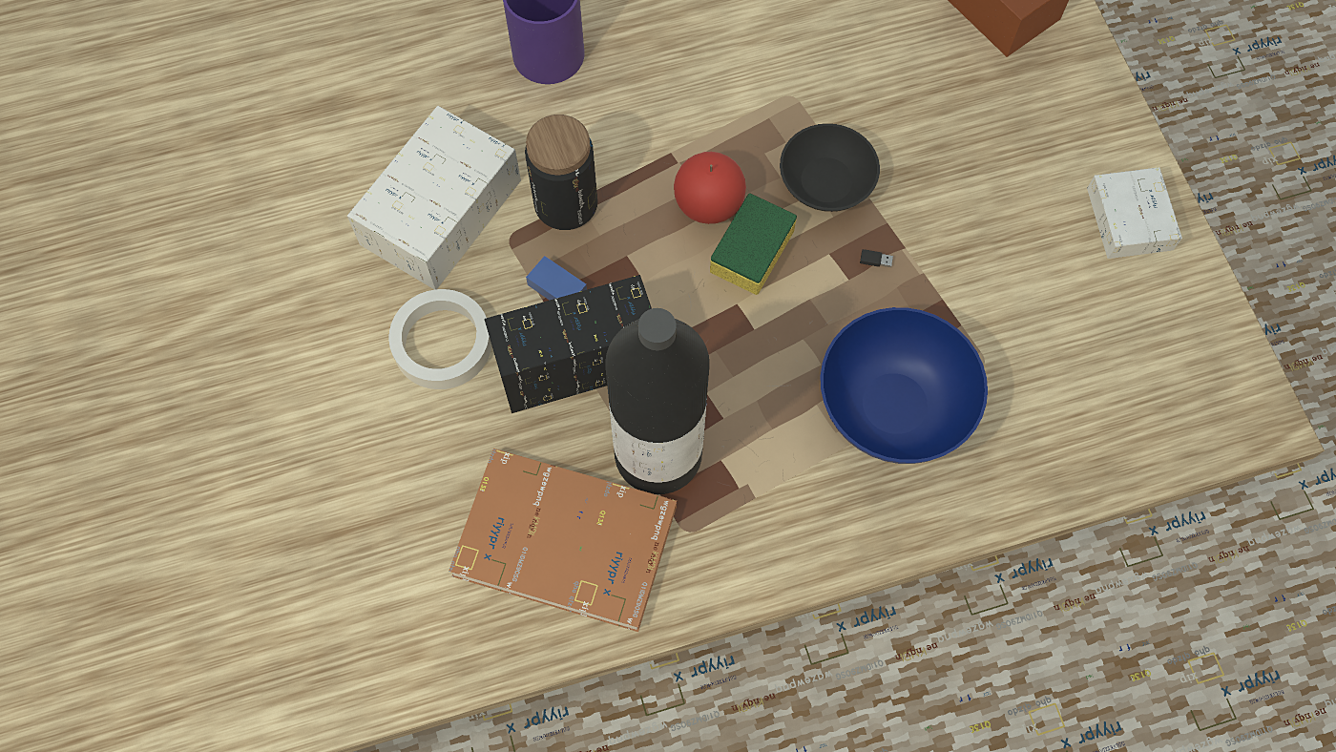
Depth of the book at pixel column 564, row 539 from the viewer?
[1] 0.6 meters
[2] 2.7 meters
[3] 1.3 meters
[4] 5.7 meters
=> [3] 1.3 meters
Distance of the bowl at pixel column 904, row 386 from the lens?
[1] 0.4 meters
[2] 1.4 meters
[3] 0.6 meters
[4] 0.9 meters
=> [2] 1.4 meters
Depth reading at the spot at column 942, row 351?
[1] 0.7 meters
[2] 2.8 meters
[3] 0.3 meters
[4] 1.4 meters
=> [4] 1.4 meters
